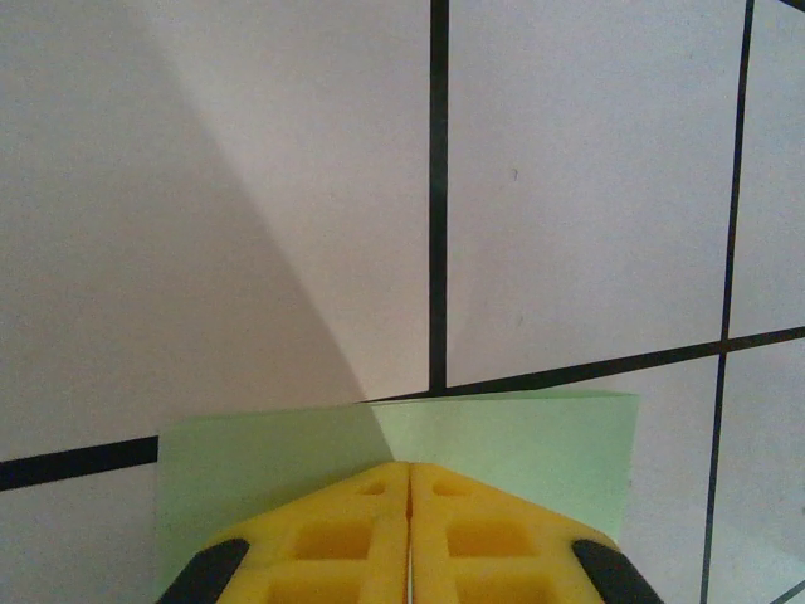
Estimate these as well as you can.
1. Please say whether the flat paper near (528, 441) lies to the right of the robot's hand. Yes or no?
Yes.
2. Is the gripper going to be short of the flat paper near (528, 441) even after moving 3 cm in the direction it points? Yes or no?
No.
